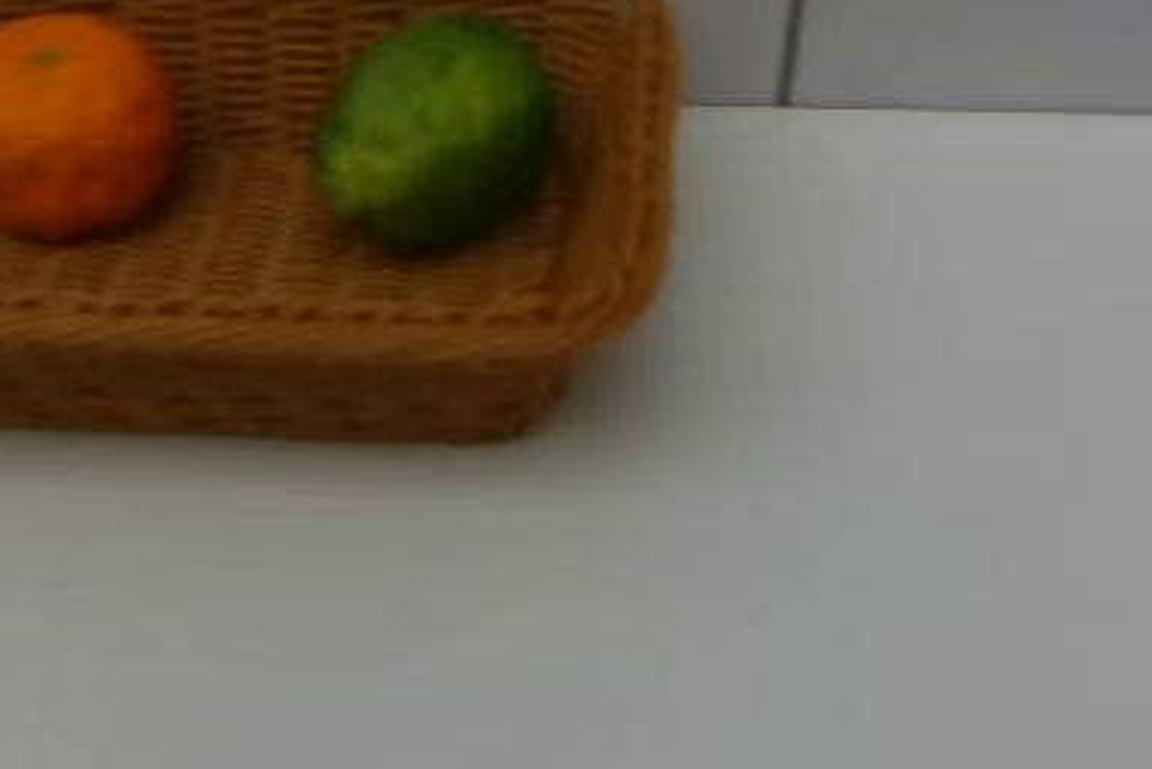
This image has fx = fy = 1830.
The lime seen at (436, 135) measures 67 mm across.
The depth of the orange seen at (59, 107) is 573 mm.
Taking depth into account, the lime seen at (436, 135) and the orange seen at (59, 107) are 119 mm apart.
